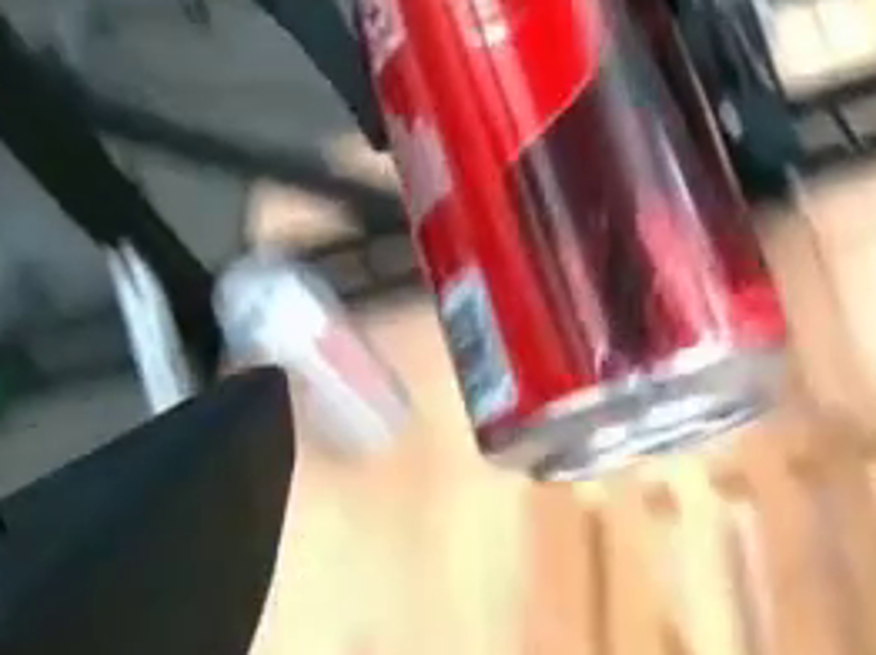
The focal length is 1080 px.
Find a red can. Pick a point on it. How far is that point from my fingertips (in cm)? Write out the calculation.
Where the fingertips would meet: pixel (698, 411), depth ≈ 10.9 cm
Red can: pixel (583, 232), depth ≈ 19.0 cm
Ahead = object depth - fingertip depth = 19.0 - 10.9 = 8.1 cm
Right of the fingertips ≈ -1.2 cm
Down from the fingertips ≈ -1.8 cm
Distance = √(ahead² + right² + down²) = √(8.1² + (-1.2)² + (-1.8)²) = 8.4 cm
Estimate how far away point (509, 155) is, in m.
0.196
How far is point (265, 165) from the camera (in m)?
0.666
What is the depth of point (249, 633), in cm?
9.4
